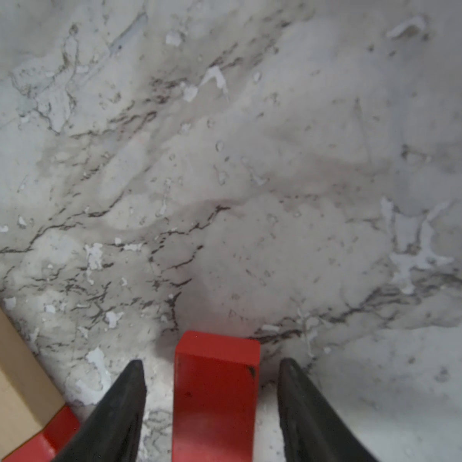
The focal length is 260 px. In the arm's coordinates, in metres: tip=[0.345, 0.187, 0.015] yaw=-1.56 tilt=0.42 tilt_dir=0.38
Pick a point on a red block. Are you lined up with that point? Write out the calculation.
Red block: pixel (216, 361)
Spot straight below the gripper: (205, 377)
Error right in the image ~ 0.005 m
Error up in the image ~ 0.011 m
Image right, in the arm's axes = (cos(yaw), sin(yaw)) = (cos(-1.56), sin(-1.56)) = (0.011, -1.000)
Image up, in the arm's axes = (-sin(yaw), cos(yaw)) = (1.000, 0.011)
Move = error right * image right + error up * image up = 0.005 * (0.011, -1.000) + 0.011 * (1.000, 0.011) = (0.011, -0.005) m
Target = tip + move = (0.345, 0.187) + (0.011, -0.005) = (0.356, 0.182) m
Distance to move = sqrt(0.011**2 + (-0.005)**2) = 0.012 m
Lined up (within 0.02 m)? 0.012 < 0.02, so yes
